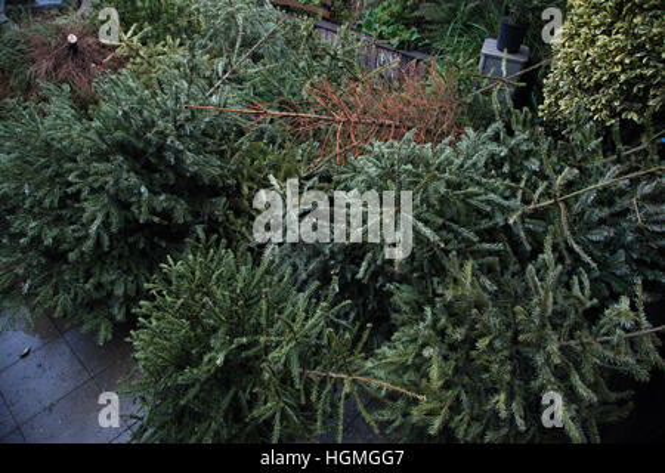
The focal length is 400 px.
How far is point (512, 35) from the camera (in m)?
3.391
